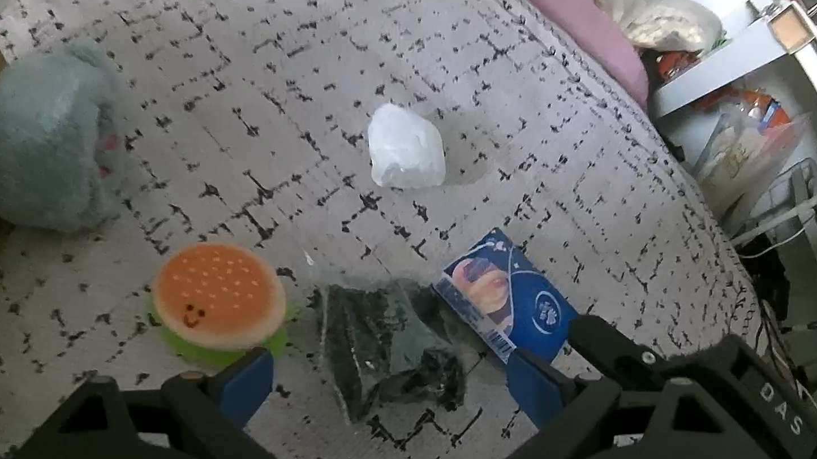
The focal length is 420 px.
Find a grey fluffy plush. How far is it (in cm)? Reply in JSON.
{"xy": [48, 139], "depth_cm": 12.1}
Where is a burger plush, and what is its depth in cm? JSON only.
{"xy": [218, 298], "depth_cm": 15.4}
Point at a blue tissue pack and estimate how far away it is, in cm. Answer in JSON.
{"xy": [507, 295], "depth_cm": 19.9}
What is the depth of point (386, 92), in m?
0.26
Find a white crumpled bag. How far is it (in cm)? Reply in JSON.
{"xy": [406, 148], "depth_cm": 21.9}
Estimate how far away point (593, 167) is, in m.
0.30
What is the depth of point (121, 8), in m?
0.22
